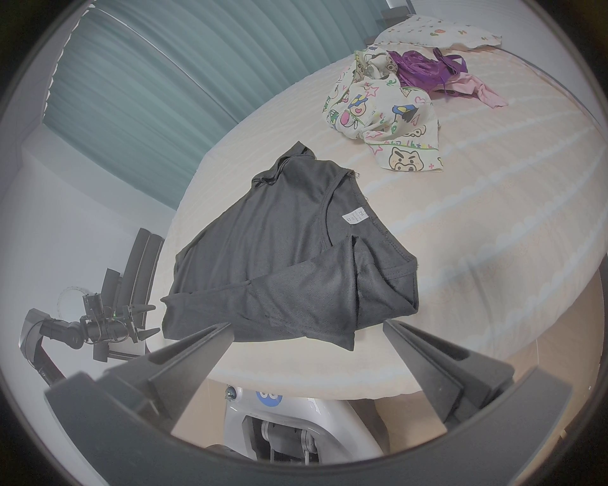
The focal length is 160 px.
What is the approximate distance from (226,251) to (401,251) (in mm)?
328

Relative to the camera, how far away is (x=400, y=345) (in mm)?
68

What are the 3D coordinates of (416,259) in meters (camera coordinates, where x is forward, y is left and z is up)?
(0.157, -0.123, -0.018)

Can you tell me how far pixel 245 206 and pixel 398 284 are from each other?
0.352 m

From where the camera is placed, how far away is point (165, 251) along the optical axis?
0.670 metres

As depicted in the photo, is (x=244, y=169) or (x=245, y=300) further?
(x=244, y=169)

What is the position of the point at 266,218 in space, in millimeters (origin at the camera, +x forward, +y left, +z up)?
(315, 72, 48)

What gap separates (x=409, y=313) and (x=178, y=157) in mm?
2270

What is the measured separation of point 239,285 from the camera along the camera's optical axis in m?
0.268

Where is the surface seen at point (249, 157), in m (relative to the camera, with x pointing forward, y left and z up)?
(0.521, 0.190, 0.301)

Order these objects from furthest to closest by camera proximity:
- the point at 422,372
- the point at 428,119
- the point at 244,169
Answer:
the point at 244,169
the point at 428,119
the point at 422,372

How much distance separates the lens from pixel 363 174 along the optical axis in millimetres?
245

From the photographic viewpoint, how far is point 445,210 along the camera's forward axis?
16.0cm

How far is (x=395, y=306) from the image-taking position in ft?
0.450

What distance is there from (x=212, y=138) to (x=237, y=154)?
1.217 meters

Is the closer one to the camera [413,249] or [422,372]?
[422,372]

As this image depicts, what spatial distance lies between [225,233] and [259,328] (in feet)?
0.825

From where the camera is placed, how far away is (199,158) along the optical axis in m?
1.531

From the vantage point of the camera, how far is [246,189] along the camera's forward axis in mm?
423

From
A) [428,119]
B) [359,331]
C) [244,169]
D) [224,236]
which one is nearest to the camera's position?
[359,331]

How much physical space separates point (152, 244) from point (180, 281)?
1.982 m

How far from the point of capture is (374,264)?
0.164 metres

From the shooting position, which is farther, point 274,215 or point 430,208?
point 274,215
